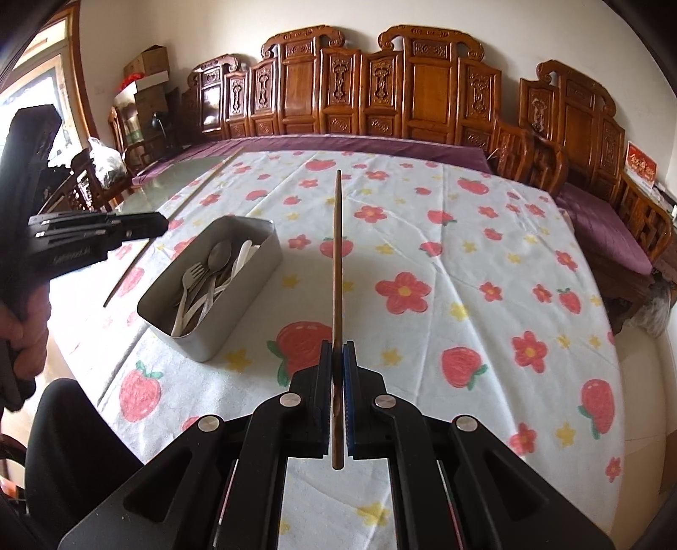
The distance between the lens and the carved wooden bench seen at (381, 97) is 103.6 centimeters.
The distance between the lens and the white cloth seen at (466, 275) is 33.0 centimeters.
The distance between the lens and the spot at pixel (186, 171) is 75.6 centimeters.
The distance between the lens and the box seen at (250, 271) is 30.4 centimeters.
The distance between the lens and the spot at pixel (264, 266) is 33.4 centimeters.
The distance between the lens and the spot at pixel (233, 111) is 132.1 centimeters.
